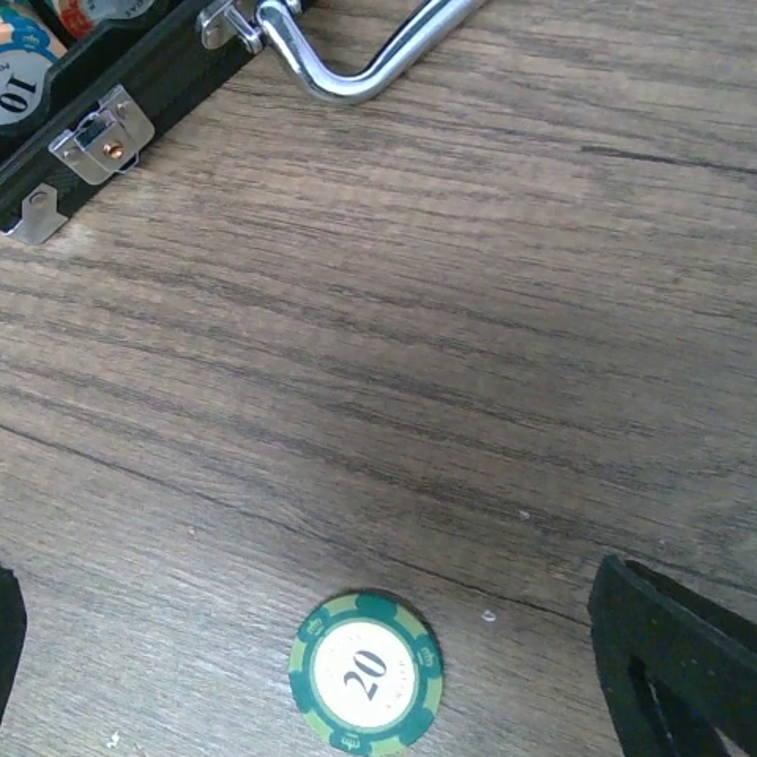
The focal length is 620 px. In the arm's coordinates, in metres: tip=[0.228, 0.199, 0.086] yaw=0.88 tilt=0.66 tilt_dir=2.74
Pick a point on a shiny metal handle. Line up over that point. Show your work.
Shiny metal handle: at (272, 27)
Going straight down, the gripper lands at: (364, 556)
Error right in the picture ≈ -0.019 m
Error up in the picture ≈ 0.144 m
Picture right, in the arm's axes = (cos(yaw), sin(yaw)) = (cos(0.88), sin(0.88)) = (0.637, 0.771)
Picture up, in the arm's axes = (-sin(yaw), cos(yaw)) = (-0.771, 0.637)
Move = error right × picture right + error up × picture up = -0.019 × (0.637, 0.771) + 0.144 × (-0.771, 0.637) = (-0.123, 0.077) m
Goal = tip + move = (0.228, 0.199) + (-0.123, 0.077) = (0.105, 0.276) m
Length of the move = √((-0.123)² + 0.077²) = 0.145 m
Lined up before the move (within 0.02 m)? 0.145 ≥ 0.02, so no
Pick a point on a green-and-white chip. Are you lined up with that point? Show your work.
Green-and-white chip: at (366, 658)
Going straight down, the gripper lands at: (364, 556)
Error right in the picture ≈ 0.000 m
Error up in the picture ≈ -0.026 m
Picture right, in the arm's axes = (cos(yaw), sin(yaw)) = (cos(0.88), sin(0.88)) = (0.637, 0.771)
Picture up, in the arm's axes = (-sin(yaw), cos(yaw)) = (-0.771, 0.637)
Move = error right × picture right + error up × picture up = 0.000 × (0.637, 0.771) + (-0.026) × (-0.771, 0.637) = (0.020, -0.017) m
Goal = tip + move = (0.228, 0.199) + (0.020, -0.017) = (0.248, 0.182) m
Length of the move = √(0.020² + (-0.017)²) = 0.026 m
Lined up (within 0.02 m)? 0.026 ≥ 0.02, so no
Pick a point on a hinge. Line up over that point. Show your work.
Hinge: at (106, 142)
Going straight down, the gripper lands at: (364, 556)
Error right in the picture ≈ -0.068 m
Error up in the picture ≈ 0.115 m
Picture right, in the arm's axes = (cos(yaw), sin(yaw)) = (cos(0.88), sin(0.88)) = (0.637, 0.771)
Picture up, in the arm's axes = (-sin(yaw), cos(yaw)) = (-0.771, 0.637)
Move = error right × picture right + error up × picture up = -0.068 × (0.637, 0.771) + 0.115 × (-0.771, 0.637) = (-0.132, 0.021) m
Goal = tip + move = (0.228, 0.199) + (-0.132, 0.021) = (0.096, 0.220) m
Length of the move = √((-0.132)² + 0.021²) = 0.134 m
Lined up before the move (within 0.02 m)? 0.134 ≥ 0.02, so no
